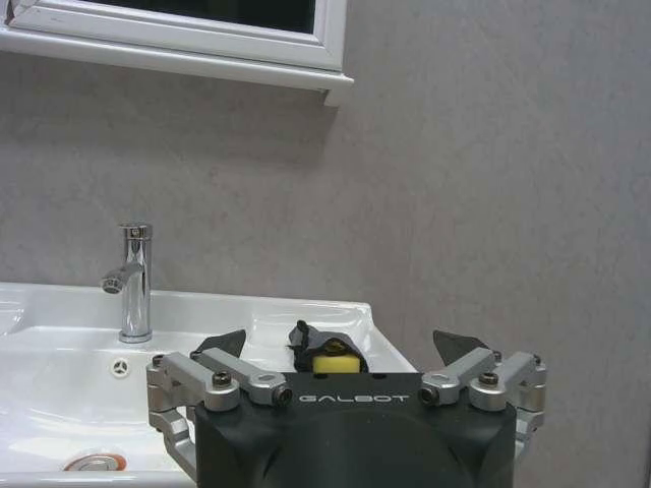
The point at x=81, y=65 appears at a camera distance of 66.8 centimeters.
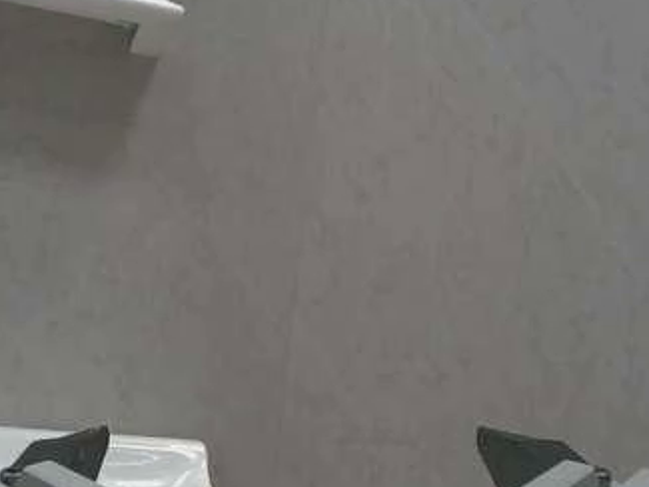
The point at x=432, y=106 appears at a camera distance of 82.7 centimeters.
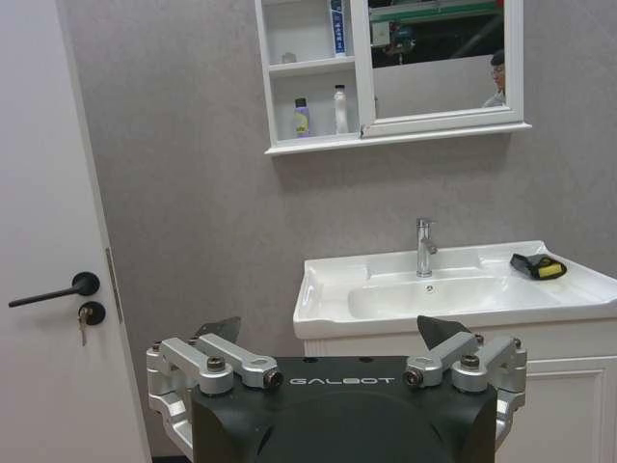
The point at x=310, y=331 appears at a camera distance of 18.3 centimeters.
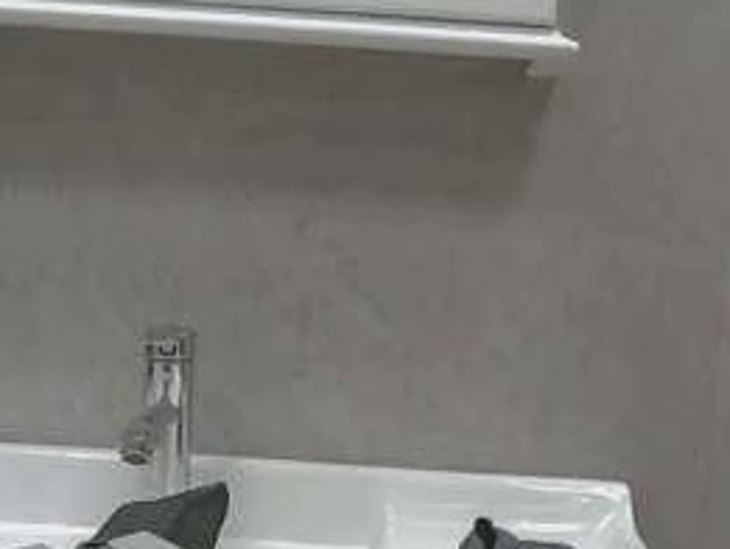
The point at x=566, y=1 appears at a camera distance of 95.6 centimeters.
